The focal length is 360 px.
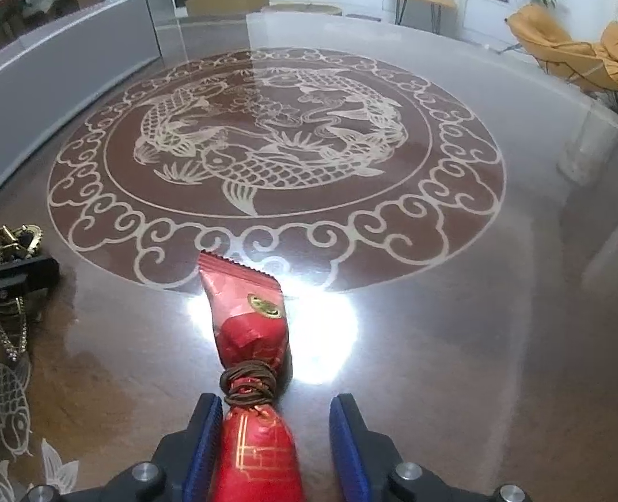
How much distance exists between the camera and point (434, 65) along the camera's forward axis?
340 millimetres

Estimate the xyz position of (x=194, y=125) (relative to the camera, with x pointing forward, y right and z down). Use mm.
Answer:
(248, -83, -98)

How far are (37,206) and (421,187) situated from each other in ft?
0.862

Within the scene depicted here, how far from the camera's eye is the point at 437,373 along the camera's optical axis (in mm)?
129

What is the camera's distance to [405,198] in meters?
0.192

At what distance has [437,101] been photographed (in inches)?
10.88

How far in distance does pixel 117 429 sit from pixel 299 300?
9.4 centimetres

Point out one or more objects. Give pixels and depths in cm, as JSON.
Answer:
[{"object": "clip", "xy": [7, 246], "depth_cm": 14.4}]

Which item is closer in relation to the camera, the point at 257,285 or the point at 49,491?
the point at 49,491

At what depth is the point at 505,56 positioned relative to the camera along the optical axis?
1.361 feet

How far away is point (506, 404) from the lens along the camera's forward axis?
119 millimetres

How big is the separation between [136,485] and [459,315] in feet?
0.455

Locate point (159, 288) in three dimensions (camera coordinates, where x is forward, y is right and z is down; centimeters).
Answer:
(15.5, -7.0, 1.6)

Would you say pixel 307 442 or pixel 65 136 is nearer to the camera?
pixel 307 442

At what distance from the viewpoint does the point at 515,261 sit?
0.165 meters

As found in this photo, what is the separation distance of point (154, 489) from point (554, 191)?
276 mm

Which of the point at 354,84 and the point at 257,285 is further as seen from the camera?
the point at 354,84

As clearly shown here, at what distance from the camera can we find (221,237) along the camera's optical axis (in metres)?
0.174
